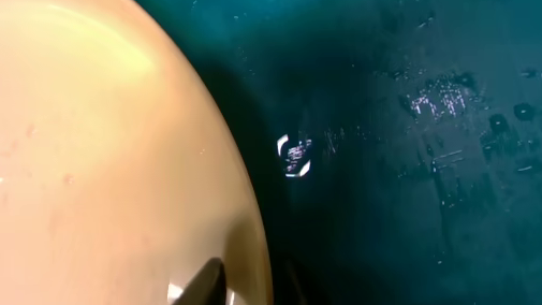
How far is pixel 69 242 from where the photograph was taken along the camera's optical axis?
0.108 m

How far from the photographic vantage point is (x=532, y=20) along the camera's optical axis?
0.083 m

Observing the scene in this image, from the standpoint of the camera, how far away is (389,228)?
0.094 m

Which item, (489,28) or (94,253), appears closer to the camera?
(489,28)

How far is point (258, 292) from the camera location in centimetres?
9.7

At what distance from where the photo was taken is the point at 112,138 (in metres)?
0.103

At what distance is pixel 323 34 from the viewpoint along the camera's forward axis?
0.302 ft

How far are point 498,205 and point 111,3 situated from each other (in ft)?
0.393

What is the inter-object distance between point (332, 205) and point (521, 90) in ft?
0.173

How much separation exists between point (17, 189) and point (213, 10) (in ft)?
0.285

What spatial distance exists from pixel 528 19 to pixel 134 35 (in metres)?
0.101

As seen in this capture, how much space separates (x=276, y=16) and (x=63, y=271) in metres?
0.103

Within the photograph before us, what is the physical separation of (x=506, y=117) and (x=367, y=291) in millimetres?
56

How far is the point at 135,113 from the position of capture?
101 mm

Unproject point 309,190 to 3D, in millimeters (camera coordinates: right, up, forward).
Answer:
(10, -10, 97)

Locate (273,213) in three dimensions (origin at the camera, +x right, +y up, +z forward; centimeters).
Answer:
(0.0, -1.7, 9.9)

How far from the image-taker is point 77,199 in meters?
0.106

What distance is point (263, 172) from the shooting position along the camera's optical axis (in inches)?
3.89

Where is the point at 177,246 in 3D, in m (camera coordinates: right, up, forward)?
(-0.028, -0.028, 0.101)
